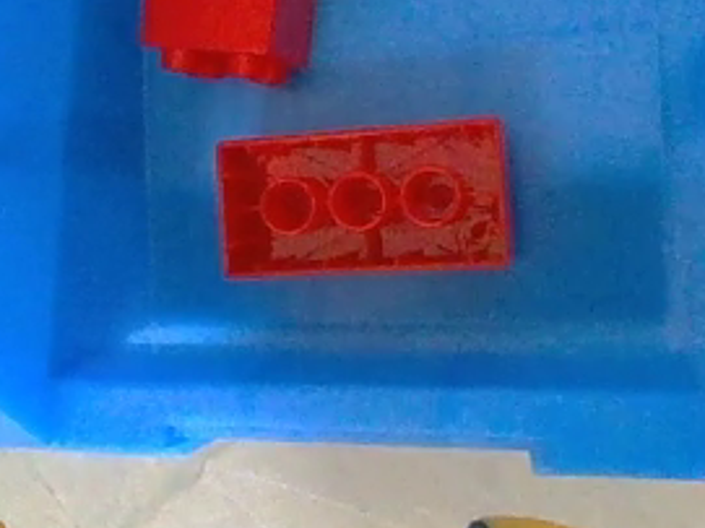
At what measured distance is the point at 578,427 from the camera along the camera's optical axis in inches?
7.55

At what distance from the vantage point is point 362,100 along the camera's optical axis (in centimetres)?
24.8

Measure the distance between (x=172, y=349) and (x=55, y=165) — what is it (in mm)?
54

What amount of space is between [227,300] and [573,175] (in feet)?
0.290

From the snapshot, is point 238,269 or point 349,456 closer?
point 238,269

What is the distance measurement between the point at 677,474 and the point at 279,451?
0.347 ft

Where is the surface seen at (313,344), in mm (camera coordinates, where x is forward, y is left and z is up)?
(247, 10, -19)

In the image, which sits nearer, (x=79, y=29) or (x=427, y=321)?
(x=79, y=29)

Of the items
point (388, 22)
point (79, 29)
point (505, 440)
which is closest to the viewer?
point (505, 440)

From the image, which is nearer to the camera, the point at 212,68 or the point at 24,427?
the point at 24,427

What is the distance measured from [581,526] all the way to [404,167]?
0.306ft

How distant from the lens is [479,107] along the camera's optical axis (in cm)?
24.3

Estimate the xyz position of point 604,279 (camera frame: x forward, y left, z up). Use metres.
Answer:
(0.239, -0.056, -0.003)

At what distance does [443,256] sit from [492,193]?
0.68 inches

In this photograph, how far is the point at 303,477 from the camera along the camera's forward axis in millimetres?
262

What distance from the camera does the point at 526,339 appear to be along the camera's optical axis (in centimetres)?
24.0

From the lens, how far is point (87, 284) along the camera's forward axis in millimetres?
225

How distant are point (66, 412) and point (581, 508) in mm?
120

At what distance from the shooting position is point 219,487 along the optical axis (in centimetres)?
26.7

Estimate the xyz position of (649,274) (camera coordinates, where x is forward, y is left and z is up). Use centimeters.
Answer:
(23.7, -6.5, -0.2)

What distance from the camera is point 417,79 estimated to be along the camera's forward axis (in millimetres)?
245

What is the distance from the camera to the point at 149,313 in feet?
0.844

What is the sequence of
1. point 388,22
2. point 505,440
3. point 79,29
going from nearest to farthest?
point 505,440
point 79,29
point 388,22
